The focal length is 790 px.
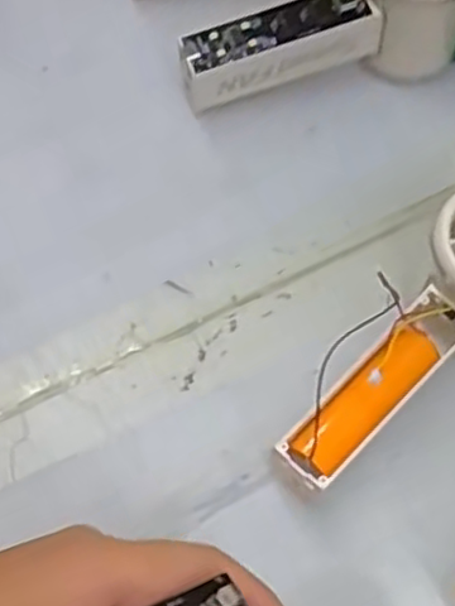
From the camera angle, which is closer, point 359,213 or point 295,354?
point 295,354

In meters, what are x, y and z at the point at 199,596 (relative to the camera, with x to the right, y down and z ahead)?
(-0.009, 0.094, 0.242)

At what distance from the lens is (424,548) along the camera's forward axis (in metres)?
0.320

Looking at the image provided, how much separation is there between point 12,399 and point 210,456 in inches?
3.60

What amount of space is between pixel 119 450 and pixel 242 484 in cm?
5.5

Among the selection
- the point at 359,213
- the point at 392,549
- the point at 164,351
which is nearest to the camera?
the point at 392,549

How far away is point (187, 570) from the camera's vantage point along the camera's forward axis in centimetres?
24.6

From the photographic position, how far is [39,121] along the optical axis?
1.372 feet

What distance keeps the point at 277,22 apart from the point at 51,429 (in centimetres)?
23.1

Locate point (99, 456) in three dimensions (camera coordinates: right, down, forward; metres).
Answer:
(-0.055, 0.066, 0.329)

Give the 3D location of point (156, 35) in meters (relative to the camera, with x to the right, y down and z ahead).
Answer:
(-0.041, -0.144, 0.457)

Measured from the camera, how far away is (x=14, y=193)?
1.312 ft

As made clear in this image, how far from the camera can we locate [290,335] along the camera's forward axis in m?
0.363

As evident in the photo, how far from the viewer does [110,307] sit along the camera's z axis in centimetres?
37.1

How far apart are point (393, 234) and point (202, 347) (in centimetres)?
11.4

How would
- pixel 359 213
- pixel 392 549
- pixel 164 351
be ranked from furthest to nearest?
pixel 359 213
pixel 164 351
pixel 392 549

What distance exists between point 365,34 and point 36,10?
183mm

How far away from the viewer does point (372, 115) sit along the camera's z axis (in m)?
0.440

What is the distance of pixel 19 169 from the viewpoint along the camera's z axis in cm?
40.6

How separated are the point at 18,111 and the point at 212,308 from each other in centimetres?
15.3

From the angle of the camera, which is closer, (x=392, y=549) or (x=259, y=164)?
(x=392, y=549)

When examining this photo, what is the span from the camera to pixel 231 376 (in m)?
0.352
